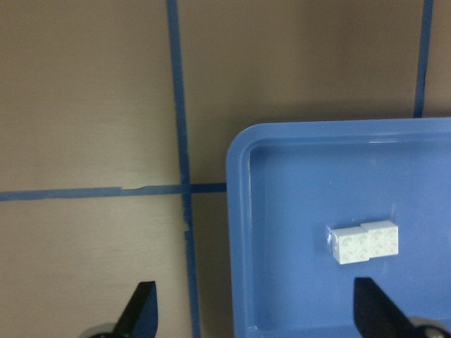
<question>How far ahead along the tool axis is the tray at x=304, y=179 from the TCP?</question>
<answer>~7.3 in.</answer>
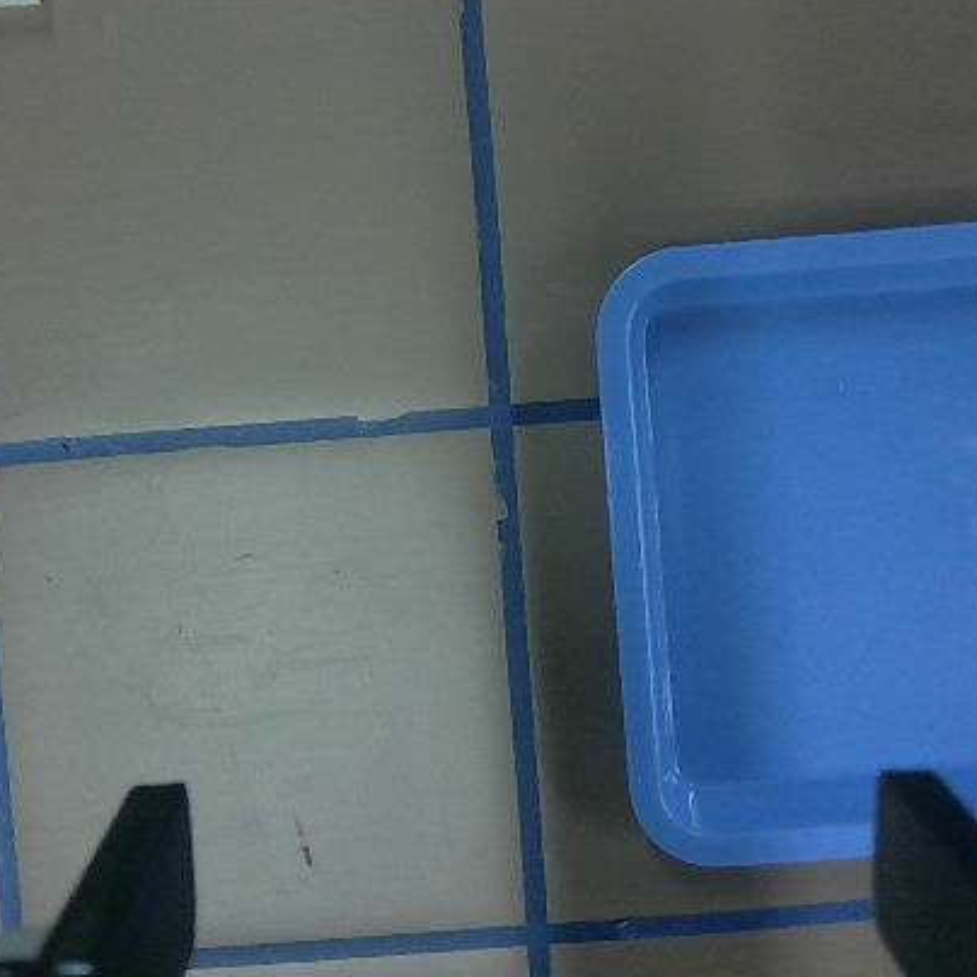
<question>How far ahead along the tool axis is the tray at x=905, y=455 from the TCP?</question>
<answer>~13.5 in.</answer>
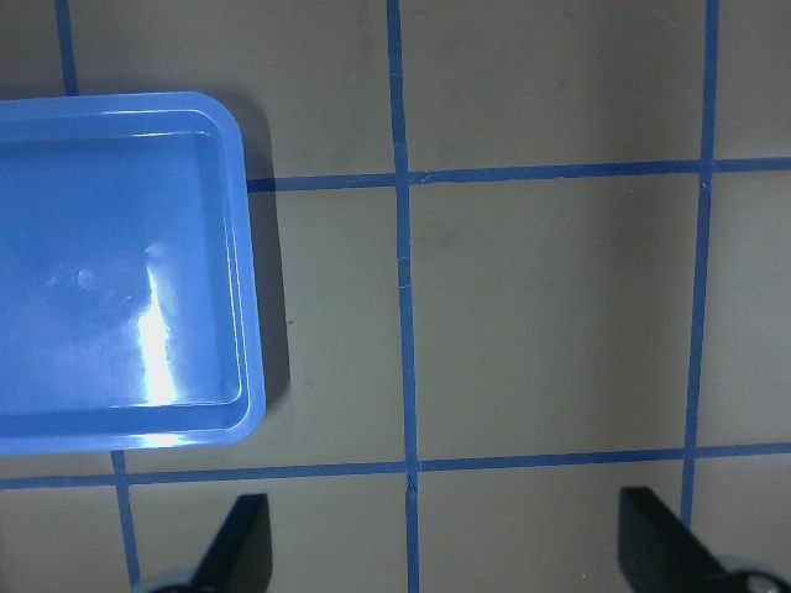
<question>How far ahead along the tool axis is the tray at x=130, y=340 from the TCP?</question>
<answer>~12.0 in.</answer>
